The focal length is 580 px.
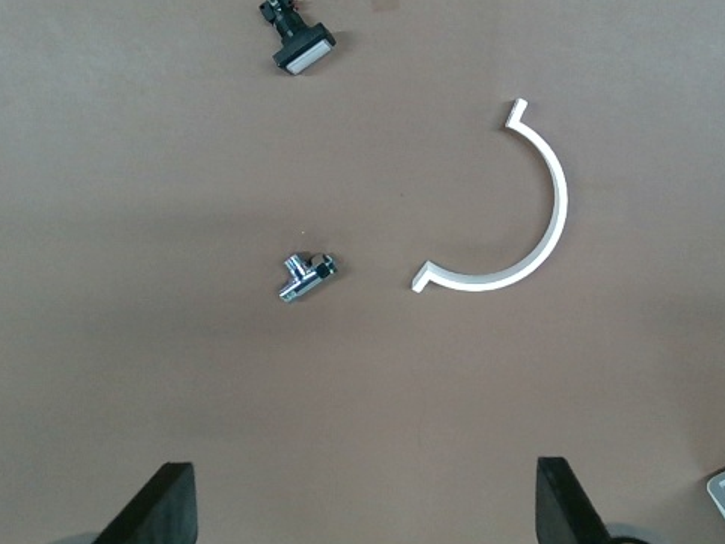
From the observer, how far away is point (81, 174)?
1.831ft

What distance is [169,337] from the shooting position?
59.2cm

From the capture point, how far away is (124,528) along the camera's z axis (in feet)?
0.402

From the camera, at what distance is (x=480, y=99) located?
1.637ft

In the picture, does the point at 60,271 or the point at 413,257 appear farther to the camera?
the point at 60,271

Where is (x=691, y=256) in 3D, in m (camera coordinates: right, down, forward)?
(0.305, -0.014, 0.514)

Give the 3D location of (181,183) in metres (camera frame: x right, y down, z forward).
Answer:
(-0.167, -0.083, 0.550)

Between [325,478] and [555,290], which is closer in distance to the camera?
[555,290]

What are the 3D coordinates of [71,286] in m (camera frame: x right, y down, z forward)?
(-0.286, 0.013, 0.590)

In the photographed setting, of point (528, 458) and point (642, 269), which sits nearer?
point (642, 269)

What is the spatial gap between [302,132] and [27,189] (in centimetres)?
27.1

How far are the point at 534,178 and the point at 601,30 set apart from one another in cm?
13.7

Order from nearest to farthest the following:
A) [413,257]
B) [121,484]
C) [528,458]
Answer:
[413,257] < [528,458] < [121,484]

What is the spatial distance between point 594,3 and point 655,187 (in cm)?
16.9

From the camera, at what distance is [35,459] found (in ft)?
2.122

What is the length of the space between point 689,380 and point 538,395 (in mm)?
147

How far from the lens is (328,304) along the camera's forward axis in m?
0.565

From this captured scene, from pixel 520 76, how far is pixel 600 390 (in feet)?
1.019

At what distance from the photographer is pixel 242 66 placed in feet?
1.690

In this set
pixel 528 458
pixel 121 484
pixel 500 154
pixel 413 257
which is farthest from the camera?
pixel 121 484

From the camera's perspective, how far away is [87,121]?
54.4cm

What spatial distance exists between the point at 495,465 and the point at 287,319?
0.260 m

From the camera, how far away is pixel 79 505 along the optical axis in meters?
0.656
